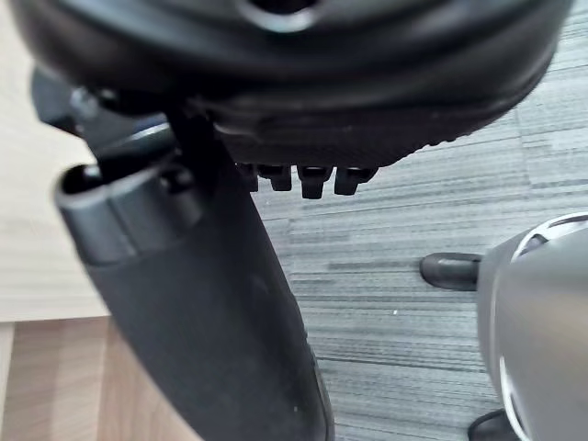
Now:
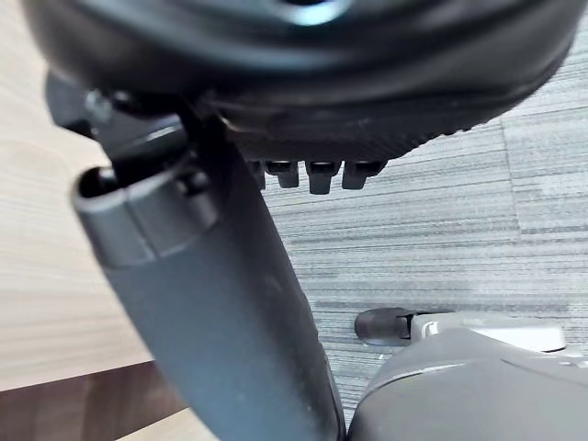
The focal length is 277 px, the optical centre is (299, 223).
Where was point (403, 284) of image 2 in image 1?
[416, 242]
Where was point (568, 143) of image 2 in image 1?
[576, 100]
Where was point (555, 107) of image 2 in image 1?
[563, 66]
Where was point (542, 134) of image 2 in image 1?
[551, 91]
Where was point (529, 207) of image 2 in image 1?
[539, 162]
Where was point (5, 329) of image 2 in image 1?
[39, 265]
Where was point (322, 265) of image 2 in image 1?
[334, 229]
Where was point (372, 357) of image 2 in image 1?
[386, 313]
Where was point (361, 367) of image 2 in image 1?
[376, 323]
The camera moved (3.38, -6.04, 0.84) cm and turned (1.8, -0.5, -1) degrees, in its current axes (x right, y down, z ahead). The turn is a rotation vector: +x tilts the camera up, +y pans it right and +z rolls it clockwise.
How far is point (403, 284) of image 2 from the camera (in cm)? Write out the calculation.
Same point in image 1: (416, 242)
Lens distortion: small
Corrected for the turn = (416, 242) rotated by (-1.8, 0.5, 1) degrees = (419, 253)
Shift in y = 253 - 284 = -31 px
Pixels from centre = 253 - 223 = 30 px
Depth = (focal length * move down - pixels from centre * move ahead) / shift = (277 * (-6.04) - 30 * 0.84) / (-31) = (-1673.08 - 25.2) / (-31) = -1698.28 / (-31) = 54.8 cm
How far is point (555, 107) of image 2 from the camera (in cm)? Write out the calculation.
Same point in image 1: (563, 66)
Lens distortion: too large to triangulate
Depth ≈ 53.1 cm
